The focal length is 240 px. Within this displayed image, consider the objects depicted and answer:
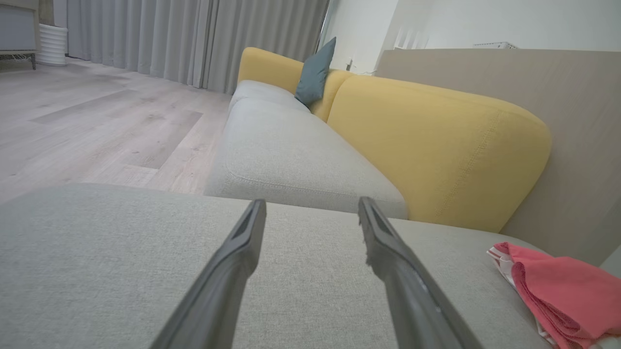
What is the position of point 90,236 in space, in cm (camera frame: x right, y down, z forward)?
(-23.2, 5.5, 24.2)

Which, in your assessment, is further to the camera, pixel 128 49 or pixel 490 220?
pixel 128 49

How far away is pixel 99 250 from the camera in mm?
229

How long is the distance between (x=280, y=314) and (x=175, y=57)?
3.746 m

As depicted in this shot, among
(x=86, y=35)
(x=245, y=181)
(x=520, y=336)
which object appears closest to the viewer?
(x=520, y=336)

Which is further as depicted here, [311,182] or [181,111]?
[181,111]

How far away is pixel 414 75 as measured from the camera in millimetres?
1341

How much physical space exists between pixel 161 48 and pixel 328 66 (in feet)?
8.263

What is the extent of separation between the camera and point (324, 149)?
806 millimetres

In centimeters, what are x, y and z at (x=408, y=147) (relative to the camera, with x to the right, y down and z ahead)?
(33.4, -13.0, 80.9)

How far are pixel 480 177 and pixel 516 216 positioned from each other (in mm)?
281

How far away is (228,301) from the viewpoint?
0.063 meters

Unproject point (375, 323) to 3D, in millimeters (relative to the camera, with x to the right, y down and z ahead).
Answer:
(65, 138, 234)

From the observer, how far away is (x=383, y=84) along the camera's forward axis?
3.630 feet

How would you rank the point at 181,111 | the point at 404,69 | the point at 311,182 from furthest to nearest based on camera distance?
the point at 181,111 → the point at 404,69 → the point at 311,182

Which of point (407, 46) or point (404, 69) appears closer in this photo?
point (404, 69)

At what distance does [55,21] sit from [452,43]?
12.818ft

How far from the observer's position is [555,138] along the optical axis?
683 mm

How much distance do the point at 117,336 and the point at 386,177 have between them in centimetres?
84.5

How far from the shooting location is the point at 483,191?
2.097 feet

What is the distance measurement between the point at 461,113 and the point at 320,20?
3.330 m

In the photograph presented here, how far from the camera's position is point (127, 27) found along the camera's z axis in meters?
2.773

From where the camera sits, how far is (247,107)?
1154 mm
